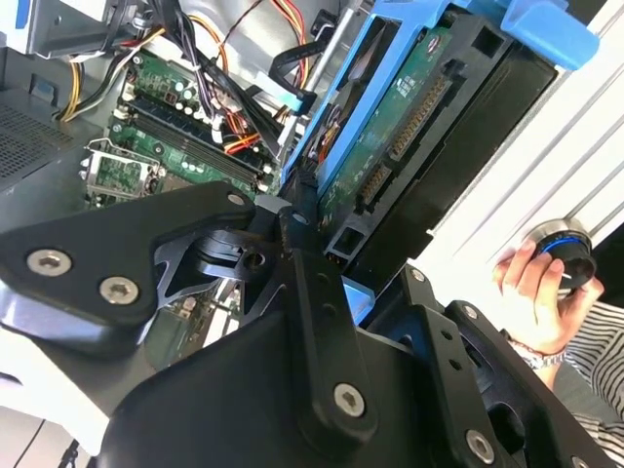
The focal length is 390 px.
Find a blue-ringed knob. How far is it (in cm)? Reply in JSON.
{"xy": [565, 249], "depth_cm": 41.3}
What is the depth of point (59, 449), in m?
1.250
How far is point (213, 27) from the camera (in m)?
0.349
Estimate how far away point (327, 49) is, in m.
0.222
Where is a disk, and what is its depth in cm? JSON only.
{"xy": [390, 136], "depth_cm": 11.0}
